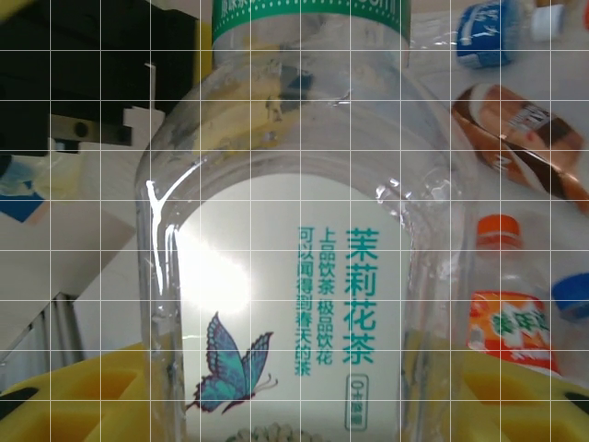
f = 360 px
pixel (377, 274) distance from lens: 5 cm
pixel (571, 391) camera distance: 6 cm
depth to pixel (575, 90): 33 cm
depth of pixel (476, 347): 21 cm
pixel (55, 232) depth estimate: 61 cm
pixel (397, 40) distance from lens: 7 cm
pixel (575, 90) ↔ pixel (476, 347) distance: 28 cm
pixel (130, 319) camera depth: 50 cm
